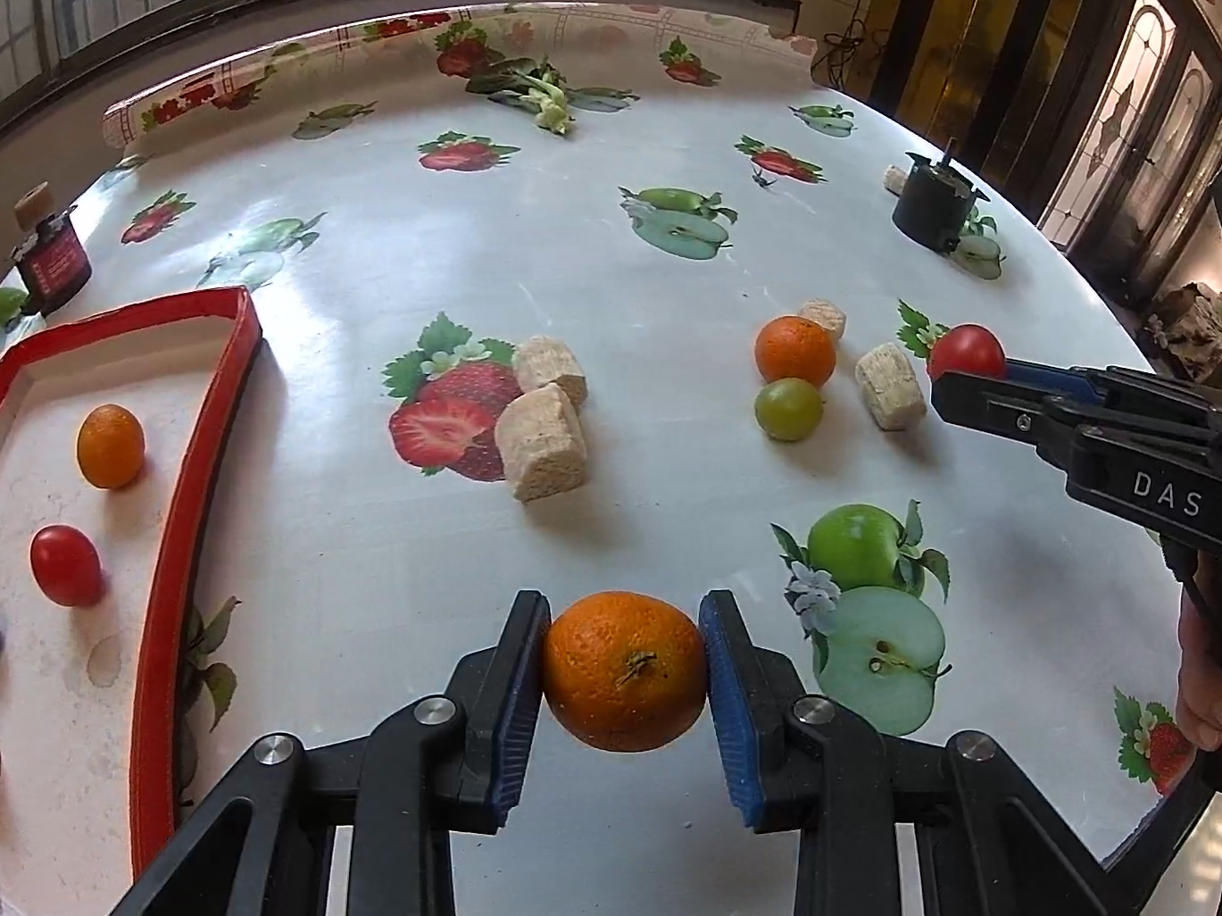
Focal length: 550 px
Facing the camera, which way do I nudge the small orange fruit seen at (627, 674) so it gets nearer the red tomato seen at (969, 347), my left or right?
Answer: left
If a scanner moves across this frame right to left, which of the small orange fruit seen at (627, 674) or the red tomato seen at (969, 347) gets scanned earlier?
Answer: the red tomato
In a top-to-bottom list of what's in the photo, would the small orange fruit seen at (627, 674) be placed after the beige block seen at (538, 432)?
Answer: yes
